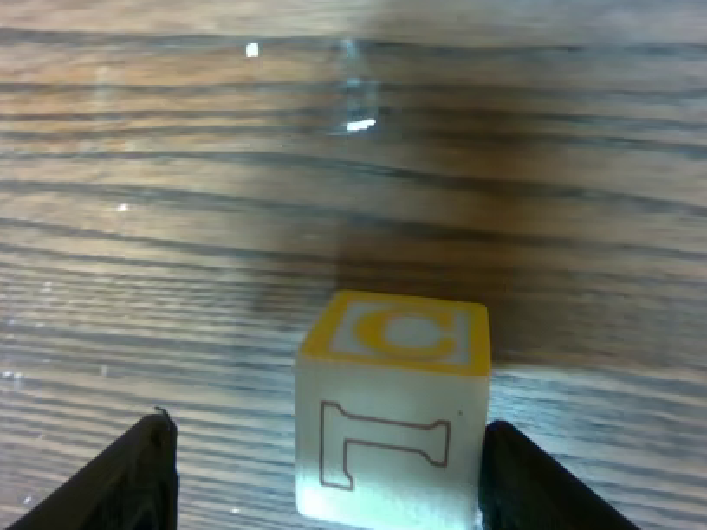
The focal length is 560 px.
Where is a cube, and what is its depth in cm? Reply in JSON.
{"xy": [394, 349], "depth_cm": 9.1}
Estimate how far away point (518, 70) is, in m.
0.097
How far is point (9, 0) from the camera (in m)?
0.113
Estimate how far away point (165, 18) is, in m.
0.107
